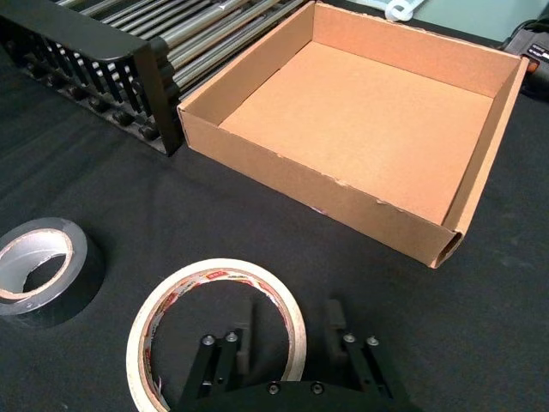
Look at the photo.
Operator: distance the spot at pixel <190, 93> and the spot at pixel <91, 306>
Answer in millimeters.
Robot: Around 161 mm
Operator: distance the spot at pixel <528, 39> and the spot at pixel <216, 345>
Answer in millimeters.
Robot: Around 338 mm
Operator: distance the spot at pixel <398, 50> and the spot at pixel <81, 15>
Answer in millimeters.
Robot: Around 263 mm
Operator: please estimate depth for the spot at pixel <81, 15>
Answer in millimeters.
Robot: Around 221 mm
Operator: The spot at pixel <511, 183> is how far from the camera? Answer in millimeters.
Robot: Around 242 mm
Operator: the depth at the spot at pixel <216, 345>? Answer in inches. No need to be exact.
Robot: Around 6 in
